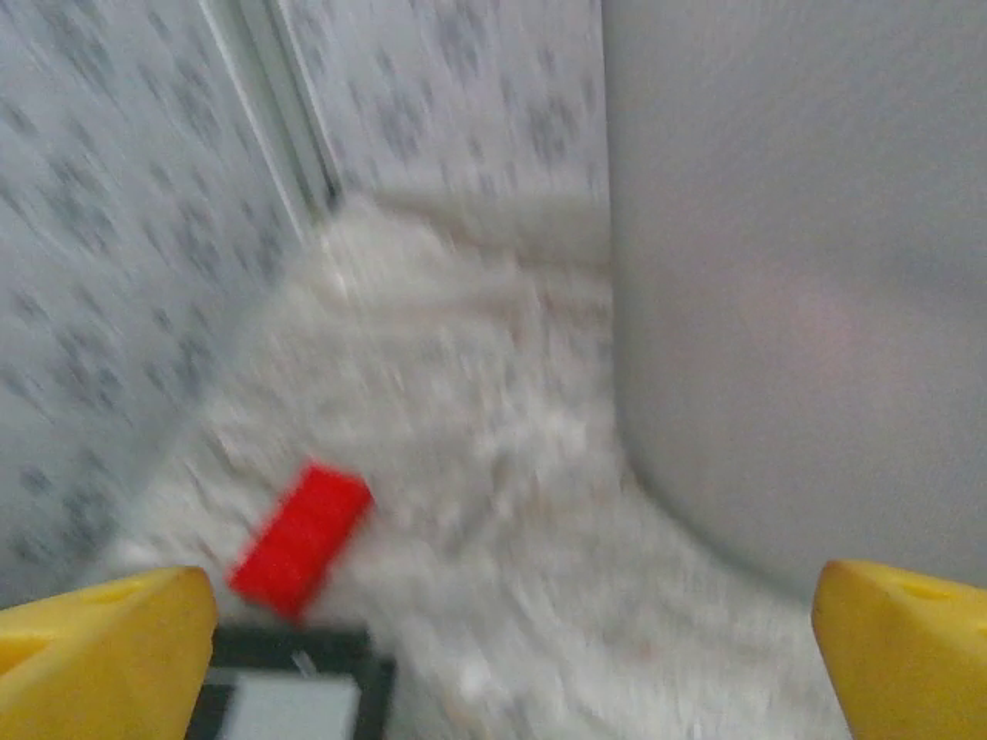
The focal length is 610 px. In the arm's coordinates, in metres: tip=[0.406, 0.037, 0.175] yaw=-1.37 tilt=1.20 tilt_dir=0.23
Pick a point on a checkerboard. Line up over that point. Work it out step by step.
Checkerboard: at (295, 702)
Going straight down, the gripper lands: below the image
Error right in the image ≈ -0.078 m
Error up in the image ≈ 0.017 m
Image right, in the arm's axes = (cos(yaw), sin(yaw)) = (cos(-1.37), sin(-1.37)) = (0.199, -0.980)
Image up, in the arm's axes = (-sin(yaw), cos(yaw)) = (0.980, 0.199)
Move = error right · image right + error up · image up = -0.078 · (0.199, -0.980) + 0.017 · (0.980, 0.199) = (0.001, 0.080) m
New position = tip + move = (0.406, 0.037) + (0.001, 0.080) = (0.407, 0.117) m
Distance to move = √(0.001² + 0.080²) = 0.080 m
Lined up to begin with (within 0.02 m)? 0.080 ≥ 0.02, so no
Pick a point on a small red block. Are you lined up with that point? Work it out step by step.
Small red block: at (301, 537)
Going straight down, the gripper lands: below the image
Error right in the image ≈ -0.098 m
Error up in the image ≈ 0.085 m
Image right, in the arm's axes = (cos(yaw), sin(yaw)) = (cos(-1.37), sin(-1.37)) = (0.199, -0.980)
Image up, in the arm's axes = (-sin(yaw), cos(yaw)) = (0.980, 0.199)
Move = error right · image right + error up · image up = -0.098 · (0.199, -0.980) + 0.085 · (0.980, 0.199) = (0.064, 0.113) m
New position = tip + move = (0.406, 0.037) + (0.064, 0.113) = (0.470, 0.150) m
Distance to move = √(0.064² + 0.113²) = 0.130 m
Lined up (within 0.02 m)? 0.130 ≥ 0.02, so no
